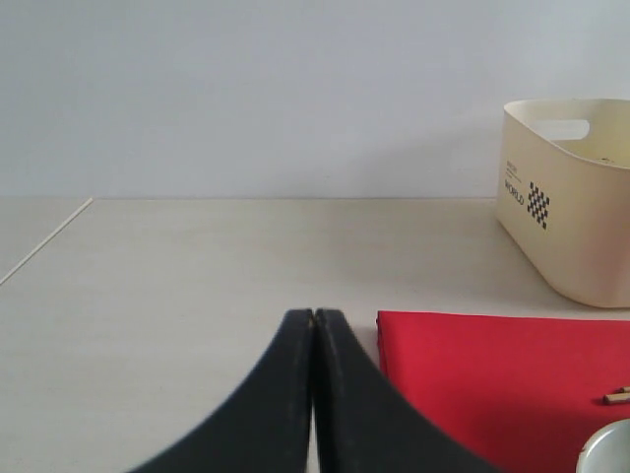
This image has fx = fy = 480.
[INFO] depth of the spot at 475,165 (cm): 67.0
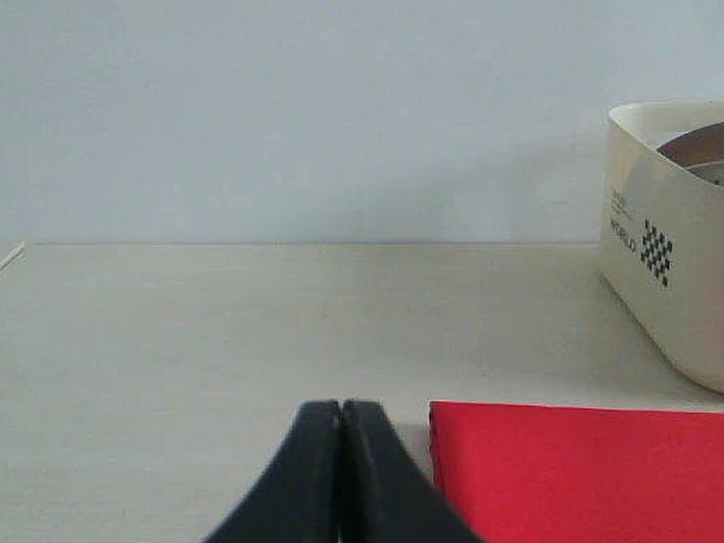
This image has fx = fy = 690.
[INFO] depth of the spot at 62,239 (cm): 68.0
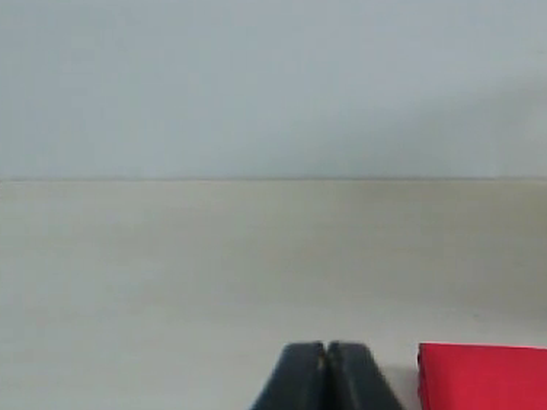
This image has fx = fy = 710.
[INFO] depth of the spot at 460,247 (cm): 54.5
